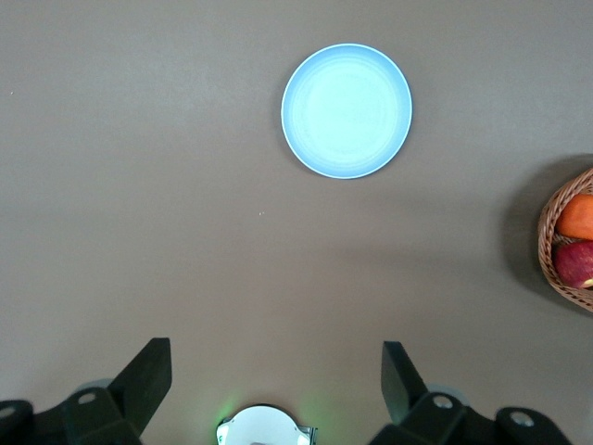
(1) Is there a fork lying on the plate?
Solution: No, there is no fork on the plate.
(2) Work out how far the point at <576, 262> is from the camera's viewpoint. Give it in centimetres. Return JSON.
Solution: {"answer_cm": 51.8}
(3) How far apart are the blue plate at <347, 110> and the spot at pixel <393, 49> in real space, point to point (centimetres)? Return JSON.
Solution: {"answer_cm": 11.3}
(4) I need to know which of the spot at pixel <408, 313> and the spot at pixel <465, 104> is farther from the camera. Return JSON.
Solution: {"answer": "spot at pixel <408, 313>"}
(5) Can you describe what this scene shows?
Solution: A round light blue plate lies on a plain grey-brown surface, and part of a wicker basket holding an orange item and a dark red item shows at the right edge. Two dark gripper fingers come in from the bottom, with a rounded white object between them.
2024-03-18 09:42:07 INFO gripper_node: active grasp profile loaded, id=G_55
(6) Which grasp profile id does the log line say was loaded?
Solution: The log line says grasp profile G_55 was loaded.
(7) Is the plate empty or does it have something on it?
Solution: The plate is empty.
